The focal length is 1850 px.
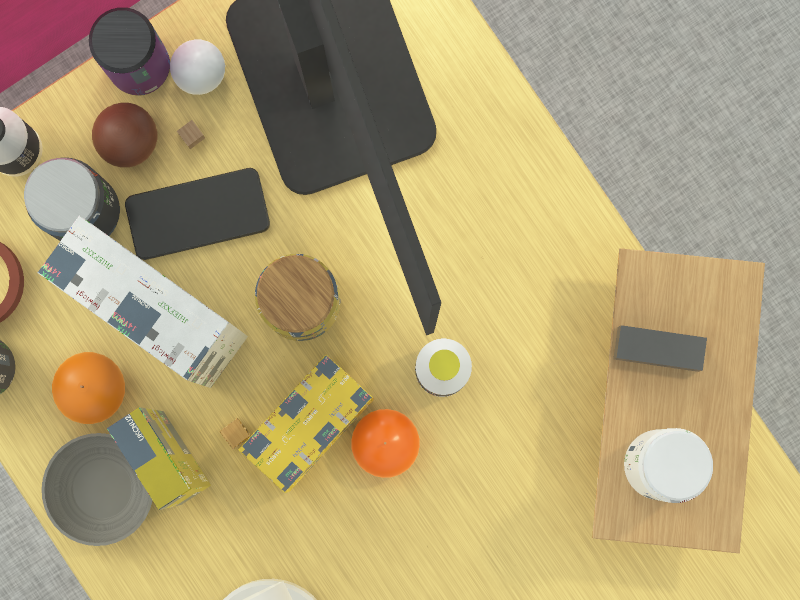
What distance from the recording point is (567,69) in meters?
2.733

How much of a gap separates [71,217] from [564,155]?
1.684ft

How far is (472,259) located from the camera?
192.3 cm

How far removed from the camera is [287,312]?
1816 mm

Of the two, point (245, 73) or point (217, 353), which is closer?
point (217, 353)

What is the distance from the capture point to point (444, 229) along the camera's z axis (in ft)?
6.316

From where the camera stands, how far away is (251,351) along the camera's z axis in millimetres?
1915

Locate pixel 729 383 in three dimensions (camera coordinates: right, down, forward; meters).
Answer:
(0.320, 0.081, 1.798)

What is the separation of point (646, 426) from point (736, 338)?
123 mm

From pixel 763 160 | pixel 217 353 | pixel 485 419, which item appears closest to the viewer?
pixel 217 353

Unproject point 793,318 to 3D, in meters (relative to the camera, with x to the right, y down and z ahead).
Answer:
(0.575, 0.027, 2.702)

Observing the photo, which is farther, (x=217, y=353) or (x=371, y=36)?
(x=371, y=36)

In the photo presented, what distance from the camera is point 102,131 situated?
187.2cm

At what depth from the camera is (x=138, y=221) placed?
1.918 metres

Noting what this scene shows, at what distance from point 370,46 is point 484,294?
0.934 ft

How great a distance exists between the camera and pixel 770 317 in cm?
270.3

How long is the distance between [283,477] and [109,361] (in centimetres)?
21.5
